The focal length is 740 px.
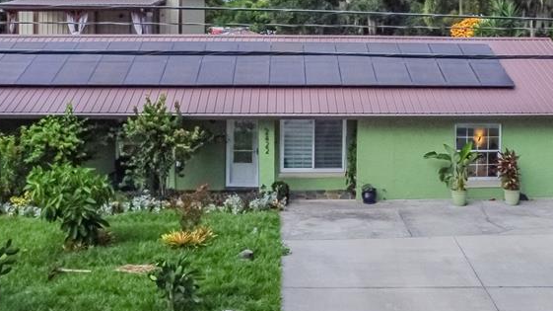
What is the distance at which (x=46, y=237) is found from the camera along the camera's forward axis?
12.4m

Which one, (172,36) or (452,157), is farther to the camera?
(172,36)

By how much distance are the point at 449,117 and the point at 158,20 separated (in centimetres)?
1818

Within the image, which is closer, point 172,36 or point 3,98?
point 3,98

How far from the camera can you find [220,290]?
32.1ft

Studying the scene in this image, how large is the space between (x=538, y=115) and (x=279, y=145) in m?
5.55

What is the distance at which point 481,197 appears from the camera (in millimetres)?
16366

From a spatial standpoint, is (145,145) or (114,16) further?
(114,16)

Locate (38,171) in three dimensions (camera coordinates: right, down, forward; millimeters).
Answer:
(-3931, 263, 12094)

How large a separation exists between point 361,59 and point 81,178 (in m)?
8.98

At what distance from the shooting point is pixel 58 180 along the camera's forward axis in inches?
457

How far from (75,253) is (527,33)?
27.3m

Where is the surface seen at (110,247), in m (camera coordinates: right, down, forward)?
(-2.67, 1.47, 11.87)

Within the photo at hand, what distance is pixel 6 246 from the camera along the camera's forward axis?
9.54m

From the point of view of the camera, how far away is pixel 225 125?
16.7m

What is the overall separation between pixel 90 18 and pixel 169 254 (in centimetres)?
2125

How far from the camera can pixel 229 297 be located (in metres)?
9.60

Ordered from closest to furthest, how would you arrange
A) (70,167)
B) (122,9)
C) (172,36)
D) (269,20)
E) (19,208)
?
(70,167) < (19,208) < (172,36) < (122,9) < (269,20)

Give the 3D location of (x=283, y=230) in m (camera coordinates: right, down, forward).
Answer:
(0.12, 1.35, 13.51)

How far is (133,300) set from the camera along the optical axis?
365 inches

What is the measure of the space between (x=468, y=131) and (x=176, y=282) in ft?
31.7

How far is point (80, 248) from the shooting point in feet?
38.4

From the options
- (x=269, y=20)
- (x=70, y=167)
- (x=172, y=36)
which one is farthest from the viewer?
(x=269, y=20)
